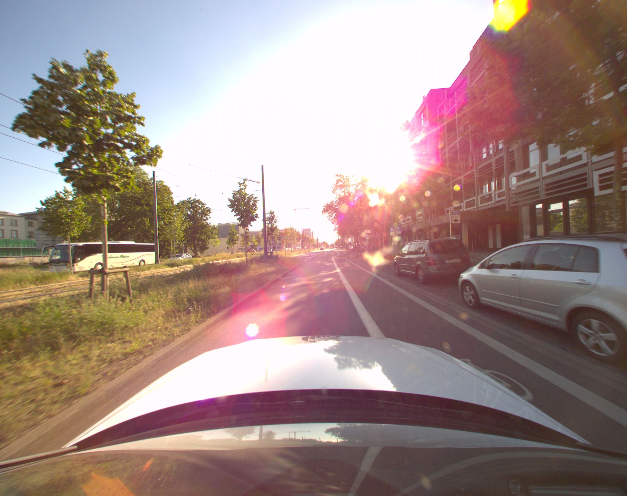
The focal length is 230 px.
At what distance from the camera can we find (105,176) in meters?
4.95

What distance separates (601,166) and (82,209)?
3006cm

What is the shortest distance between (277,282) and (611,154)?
1042 cm

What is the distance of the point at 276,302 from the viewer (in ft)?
21.8

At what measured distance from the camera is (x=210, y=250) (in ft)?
255

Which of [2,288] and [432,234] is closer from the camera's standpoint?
[2,288]

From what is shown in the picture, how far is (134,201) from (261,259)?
1425 inches

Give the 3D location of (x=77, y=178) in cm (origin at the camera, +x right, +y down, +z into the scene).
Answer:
(-487, -137, 475)

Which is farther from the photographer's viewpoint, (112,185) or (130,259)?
(130,259)

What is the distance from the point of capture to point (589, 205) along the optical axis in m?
12.0

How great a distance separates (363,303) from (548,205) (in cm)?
1737

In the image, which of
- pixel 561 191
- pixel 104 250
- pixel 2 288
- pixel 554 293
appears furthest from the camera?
pixel 561 191

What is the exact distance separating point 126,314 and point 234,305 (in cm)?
212

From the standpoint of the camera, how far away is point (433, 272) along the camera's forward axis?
27.5 ft

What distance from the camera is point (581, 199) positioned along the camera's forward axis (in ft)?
41.3

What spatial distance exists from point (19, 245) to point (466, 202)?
12302cm

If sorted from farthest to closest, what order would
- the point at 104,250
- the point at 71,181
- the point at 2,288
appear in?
the point at 2,288, the point at 104,250, the point at 71,181

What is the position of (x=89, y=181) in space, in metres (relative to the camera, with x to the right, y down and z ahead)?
(-4.64, -1.30, 4.76)

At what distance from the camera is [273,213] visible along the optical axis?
26.8 m

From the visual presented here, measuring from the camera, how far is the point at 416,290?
8.02 meters

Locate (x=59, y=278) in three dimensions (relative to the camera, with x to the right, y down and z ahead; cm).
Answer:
(-1440, 177, 1307)

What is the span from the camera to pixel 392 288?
8472 mm

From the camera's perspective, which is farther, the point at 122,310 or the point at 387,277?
the point at 387,277
